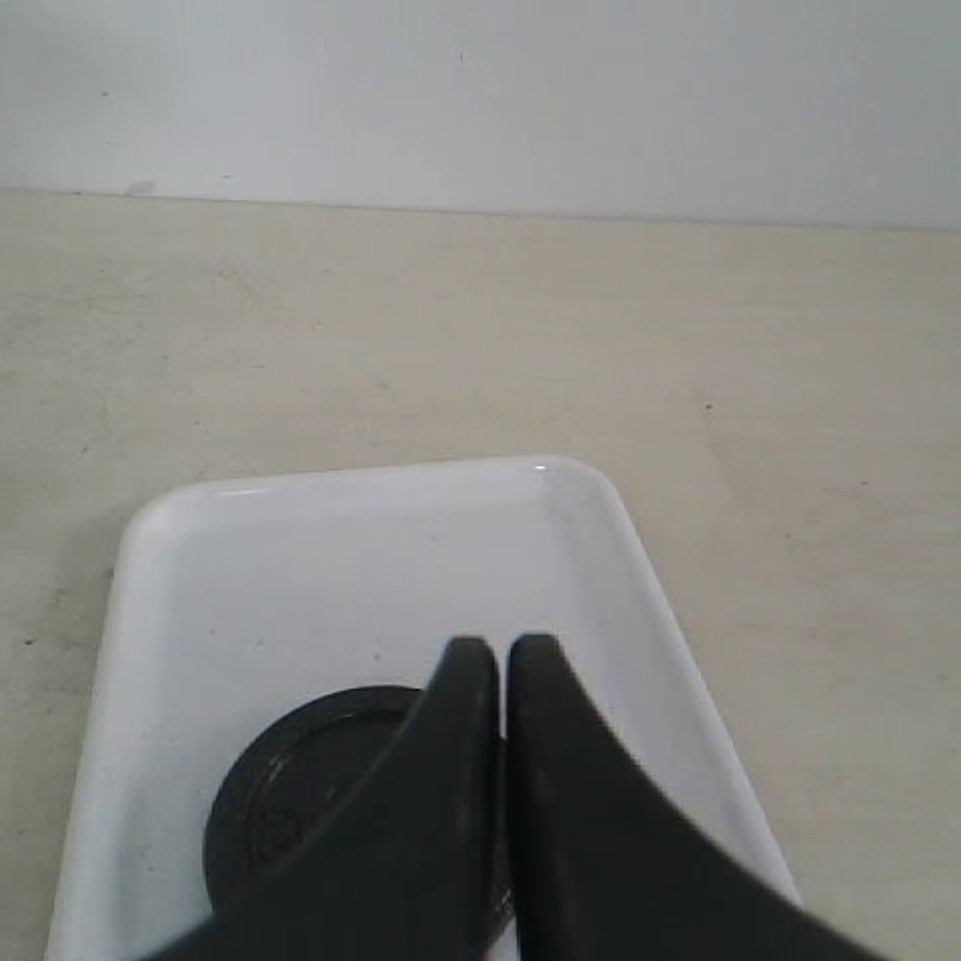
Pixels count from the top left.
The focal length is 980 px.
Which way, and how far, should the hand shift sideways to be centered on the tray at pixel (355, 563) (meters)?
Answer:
Roughly 0.058 meters left for the tray at pixel (355, 563).
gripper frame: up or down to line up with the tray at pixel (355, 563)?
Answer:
To aim directly at the tray at pixel (355, 563), the end effector must shift, in its own frame, down.
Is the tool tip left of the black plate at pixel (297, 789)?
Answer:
no
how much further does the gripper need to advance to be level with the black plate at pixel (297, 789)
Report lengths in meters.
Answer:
0.133 meters.
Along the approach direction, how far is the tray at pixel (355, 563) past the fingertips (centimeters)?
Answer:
23.8 centimeters along the approach axis.
